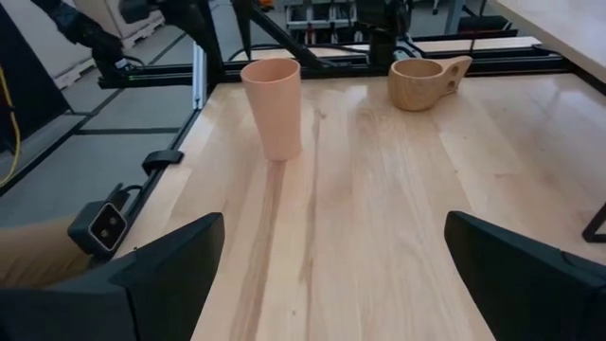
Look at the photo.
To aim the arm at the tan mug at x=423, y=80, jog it 7.0in right and 0.9in up.
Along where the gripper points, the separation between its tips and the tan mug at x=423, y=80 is 16.2in.
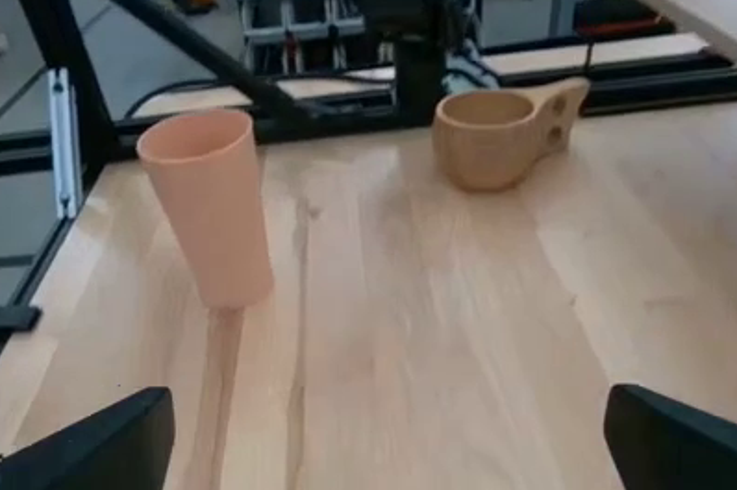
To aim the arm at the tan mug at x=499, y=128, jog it 5.0in right and 0.9in up.
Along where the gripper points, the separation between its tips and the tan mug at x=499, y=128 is 16.5in.
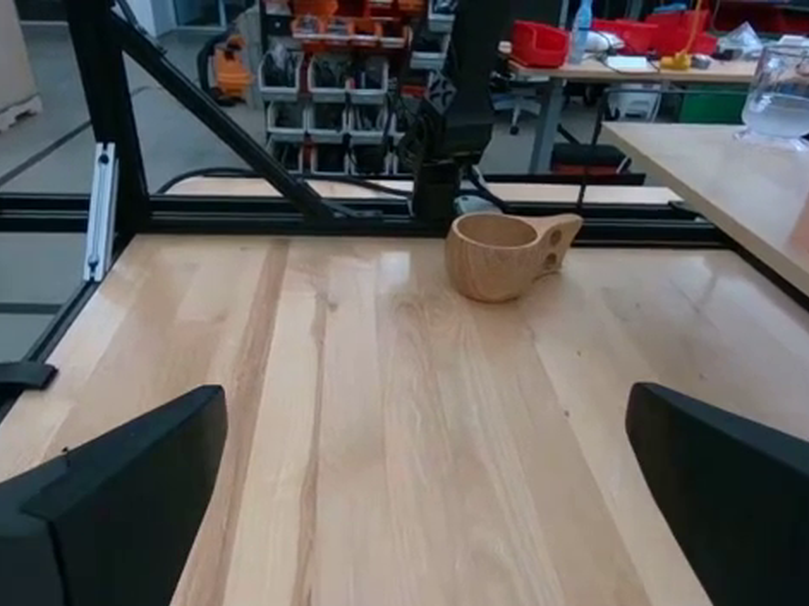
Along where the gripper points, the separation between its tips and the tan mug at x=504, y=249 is 16.2in.
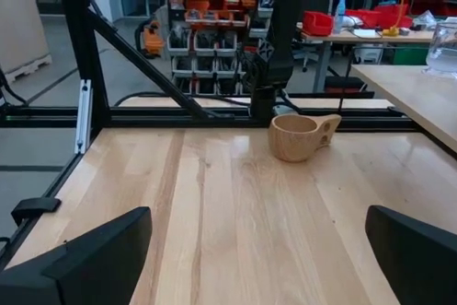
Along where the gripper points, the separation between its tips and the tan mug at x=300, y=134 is 16.2in.
